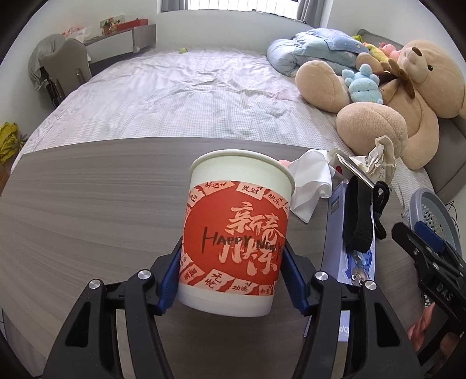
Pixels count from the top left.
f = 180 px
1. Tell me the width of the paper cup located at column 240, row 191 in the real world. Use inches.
2.1 in
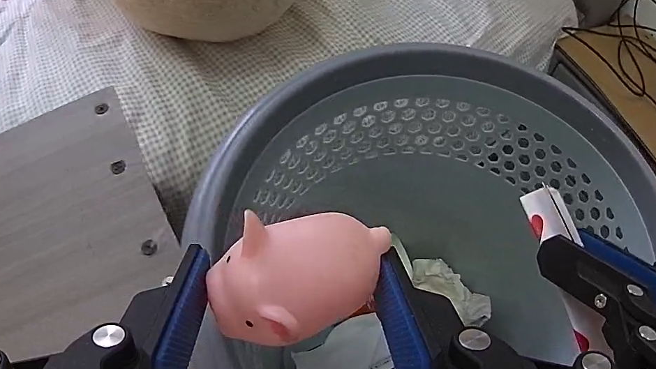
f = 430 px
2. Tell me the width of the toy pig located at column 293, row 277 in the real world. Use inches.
1.7 in
